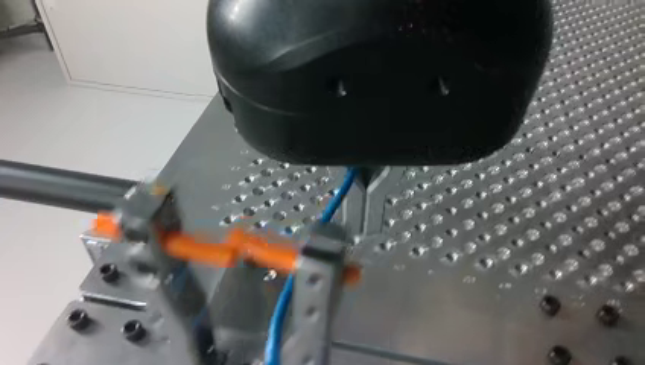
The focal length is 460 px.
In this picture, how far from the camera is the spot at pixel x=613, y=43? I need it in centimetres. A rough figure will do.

51 cm

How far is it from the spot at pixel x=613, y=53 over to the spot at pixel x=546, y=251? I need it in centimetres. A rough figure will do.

32 cm

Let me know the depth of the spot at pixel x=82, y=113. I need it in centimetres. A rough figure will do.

156 cm

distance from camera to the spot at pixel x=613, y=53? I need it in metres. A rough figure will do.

0.49 m

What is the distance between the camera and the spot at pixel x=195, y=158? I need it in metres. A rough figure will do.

0.34 m

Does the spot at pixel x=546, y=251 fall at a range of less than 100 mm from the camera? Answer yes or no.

no

